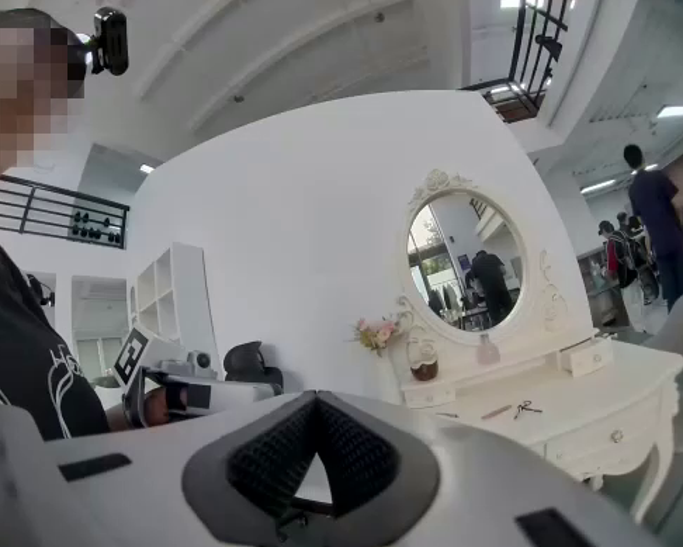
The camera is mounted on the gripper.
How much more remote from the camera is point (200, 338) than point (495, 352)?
20.1 inches
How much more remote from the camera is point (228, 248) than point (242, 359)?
13.8 inches
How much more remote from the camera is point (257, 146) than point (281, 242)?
7.3 inches
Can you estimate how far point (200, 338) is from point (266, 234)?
31.6 inches
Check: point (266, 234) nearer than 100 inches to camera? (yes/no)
Yes
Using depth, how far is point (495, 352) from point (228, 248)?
59.7 inches
